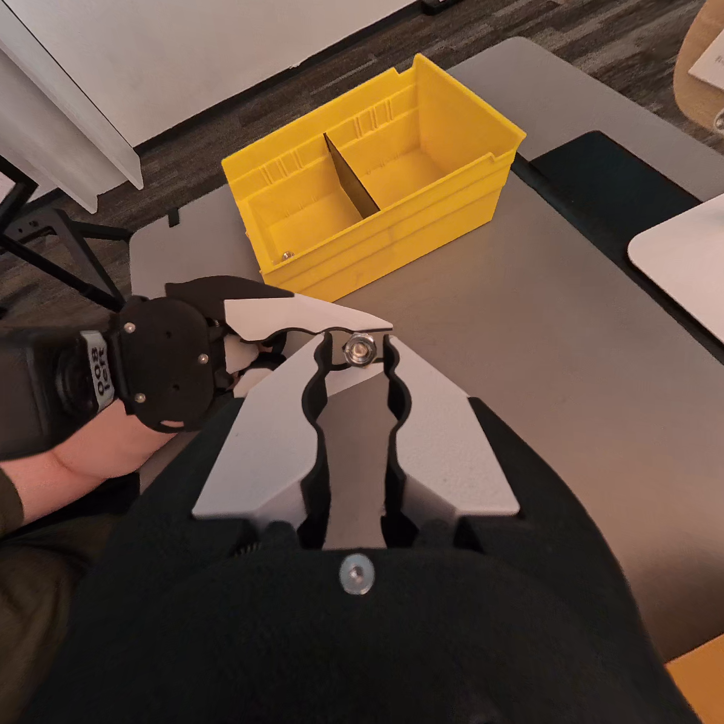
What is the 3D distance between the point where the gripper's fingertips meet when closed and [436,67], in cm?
39.4

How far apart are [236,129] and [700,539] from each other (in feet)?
8.88

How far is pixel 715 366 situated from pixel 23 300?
278.1 centimetres

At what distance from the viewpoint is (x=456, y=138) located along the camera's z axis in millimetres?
370

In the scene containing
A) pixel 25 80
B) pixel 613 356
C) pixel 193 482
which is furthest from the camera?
pixel 25 80

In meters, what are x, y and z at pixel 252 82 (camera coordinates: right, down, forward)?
(-0.755, -1.927, 2.093)

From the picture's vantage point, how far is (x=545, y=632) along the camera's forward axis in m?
0.04

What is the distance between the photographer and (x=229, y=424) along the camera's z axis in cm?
8.5

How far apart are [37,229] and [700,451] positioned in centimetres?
186.1

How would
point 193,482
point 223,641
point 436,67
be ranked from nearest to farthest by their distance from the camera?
1. point 223,641
2. point 193,482
3. point 436,67

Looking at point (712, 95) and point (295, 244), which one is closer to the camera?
point (712, 95)

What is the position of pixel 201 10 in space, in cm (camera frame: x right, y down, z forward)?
(-92.6, -203.4, 175.7)

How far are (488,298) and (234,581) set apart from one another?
13.76 inches

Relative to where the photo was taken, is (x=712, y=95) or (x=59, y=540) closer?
(x=712, y=95)

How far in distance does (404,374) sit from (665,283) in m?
0.35

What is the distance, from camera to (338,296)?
37.9cm

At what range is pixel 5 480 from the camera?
294mm

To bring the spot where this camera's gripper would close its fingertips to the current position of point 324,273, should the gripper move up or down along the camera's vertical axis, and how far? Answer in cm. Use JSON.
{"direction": "up", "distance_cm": 8.3}

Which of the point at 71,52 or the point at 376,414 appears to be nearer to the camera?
the point at 376,414

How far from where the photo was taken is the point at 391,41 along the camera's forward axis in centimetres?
203.9

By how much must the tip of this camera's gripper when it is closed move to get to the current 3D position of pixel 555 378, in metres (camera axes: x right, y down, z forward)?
(0.188, 0.029, 0.139)

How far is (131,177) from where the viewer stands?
1.94 meters

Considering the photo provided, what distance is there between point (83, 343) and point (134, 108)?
281.3 cm

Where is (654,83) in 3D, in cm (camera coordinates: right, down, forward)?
(131.6, -125.1, 136.7)

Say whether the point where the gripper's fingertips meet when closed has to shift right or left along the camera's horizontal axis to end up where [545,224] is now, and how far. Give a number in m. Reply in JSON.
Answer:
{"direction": "right", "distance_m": 0.219}

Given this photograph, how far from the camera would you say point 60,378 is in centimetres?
11.0

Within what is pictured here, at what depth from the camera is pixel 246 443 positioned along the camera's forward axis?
0.08m
